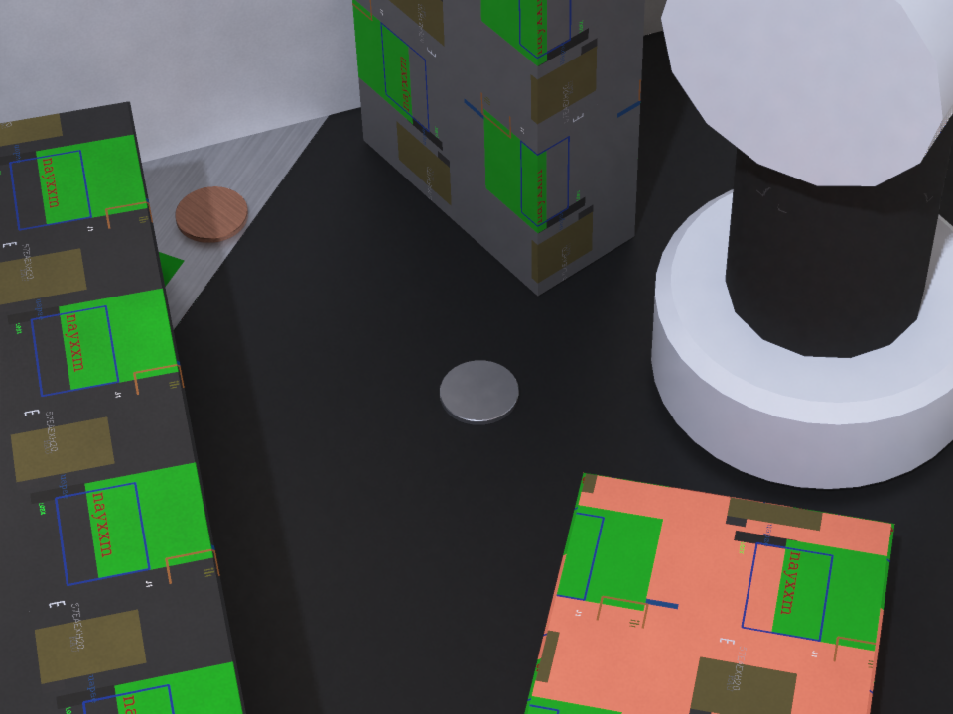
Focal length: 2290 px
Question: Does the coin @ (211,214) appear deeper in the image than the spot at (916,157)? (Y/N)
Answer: Y

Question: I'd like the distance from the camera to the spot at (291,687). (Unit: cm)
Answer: 57.2

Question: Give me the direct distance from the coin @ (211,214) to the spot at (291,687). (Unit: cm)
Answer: 16.5

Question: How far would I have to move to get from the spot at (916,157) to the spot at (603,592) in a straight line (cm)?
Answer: 12.9

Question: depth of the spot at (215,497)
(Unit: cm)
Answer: 61.1

